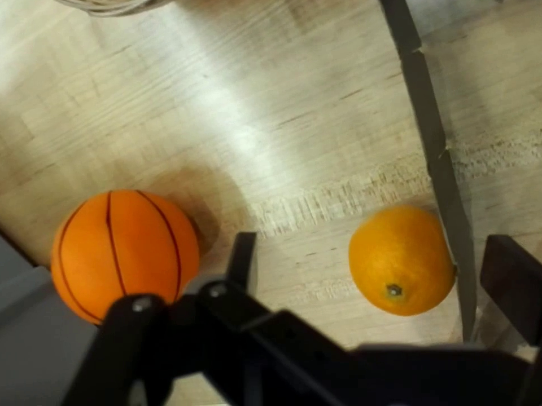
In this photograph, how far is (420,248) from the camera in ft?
0.620

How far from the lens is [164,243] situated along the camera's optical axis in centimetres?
24.8

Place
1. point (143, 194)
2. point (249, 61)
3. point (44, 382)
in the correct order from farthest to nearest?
point (44, 382)
point (143, 194)
point (249, 61)

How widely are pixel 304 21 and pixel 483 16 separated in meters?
0.089

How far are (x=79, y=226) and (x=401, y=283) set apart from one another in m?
0.181

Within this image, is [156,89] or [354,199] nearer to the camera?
[354,199]

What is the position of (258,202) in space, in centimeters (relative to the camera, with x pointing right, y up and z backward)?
(-0.8, 0.1, -27.5)

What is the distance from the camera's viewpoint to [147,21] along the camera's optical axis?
261 millimetres

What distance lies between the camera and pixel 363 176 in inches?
9.40

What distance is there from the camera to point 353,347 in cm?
28.5

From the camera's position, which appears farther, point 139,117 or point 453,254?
point 139,117

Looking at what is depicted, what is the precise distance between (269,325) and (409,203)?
0.537 feet

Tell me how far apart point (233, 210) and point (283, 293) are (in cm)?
6.9

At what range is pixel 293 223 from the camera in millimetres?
269

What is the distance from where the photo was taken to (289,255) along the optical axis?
0.279 meters

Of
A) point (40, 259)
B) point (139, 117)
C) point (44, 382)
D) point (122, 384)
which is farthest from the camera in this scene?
point (40, 259)

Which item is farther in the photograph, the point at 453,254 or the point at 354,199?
the point at 354,199

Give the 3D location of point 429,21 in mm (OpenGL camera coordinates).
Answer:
(77, 89, -197)

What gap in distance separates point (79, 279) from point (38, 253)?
0.187m

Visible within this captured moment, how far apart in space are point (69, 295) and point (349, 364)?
209 millimetres

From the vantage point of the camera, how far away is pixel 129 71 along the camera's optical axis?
0.918 ft

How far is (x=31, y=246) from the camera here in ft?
1.281

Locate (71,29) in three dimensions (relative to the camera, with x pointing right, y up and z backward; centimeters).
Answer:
(-13.2, 11.6, -28.5)
